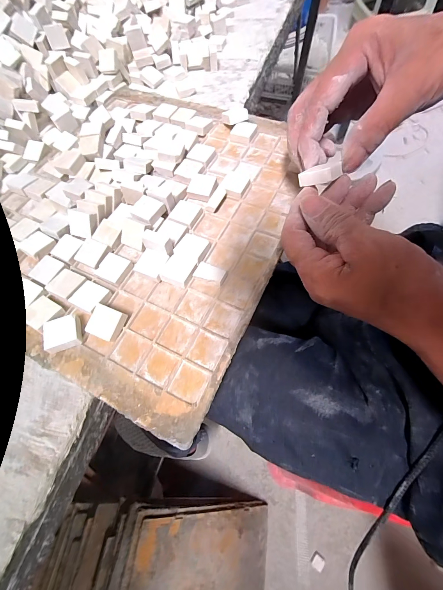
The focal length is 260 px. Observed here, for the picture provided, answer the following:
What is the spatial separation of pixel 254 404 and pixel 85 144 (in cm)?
33.7

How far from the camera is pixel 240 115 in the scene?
12.66 inches

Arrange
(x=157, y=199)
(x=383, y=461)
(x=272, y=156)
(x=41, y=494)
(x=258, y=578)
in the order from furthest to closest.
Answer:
1. (x=258, y=578)
2. (x=272, y=156)
3. (x=157, y=199)
4. (x=383, y=461)
5. (x=41, y=494)

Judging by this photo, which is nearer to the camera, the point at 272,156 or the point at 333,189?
the point at 333,189

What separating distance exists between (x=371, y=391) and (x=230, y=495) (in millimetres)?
642

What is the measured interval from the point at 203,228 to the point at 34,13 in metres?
0.40

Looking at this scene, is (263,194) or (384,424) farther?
(263,194)

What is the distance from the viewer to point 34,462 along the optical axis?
0.19 metres

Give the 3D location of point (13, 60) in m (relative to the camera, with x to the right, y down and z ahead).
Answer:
(-0.272, -0.306, 0.343)

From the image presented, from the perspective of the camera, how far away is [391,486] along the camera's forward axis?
0.714ft

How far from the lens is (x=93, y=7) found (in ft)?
1.24

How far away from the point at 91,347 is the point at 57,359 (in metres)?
0.03

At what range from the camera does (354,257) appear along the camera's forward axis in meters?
0.16

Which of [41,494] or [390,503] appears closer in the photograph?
[41,494]

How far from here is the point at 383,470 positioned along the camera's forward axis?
20.9 centimetres

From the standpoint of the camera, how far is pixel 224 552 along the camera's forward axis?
56.3 centimetres

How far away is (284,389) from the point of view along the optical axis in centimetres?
23.0

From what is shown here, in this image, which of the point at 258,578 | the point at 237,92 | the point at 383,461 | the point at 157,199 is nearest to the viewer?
the point at 383,461

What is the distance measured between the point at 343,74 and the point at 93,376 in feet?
0.94

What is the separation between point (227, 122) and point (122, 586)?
74.2 cm

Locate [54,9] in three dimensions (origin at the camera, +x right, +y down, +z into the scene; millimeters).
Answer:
(-235, -401, 368)

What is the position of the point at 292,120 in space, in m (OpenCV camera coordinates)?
(0.059, -0.147, 0.220)

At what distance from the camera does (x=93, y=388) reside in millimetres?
200
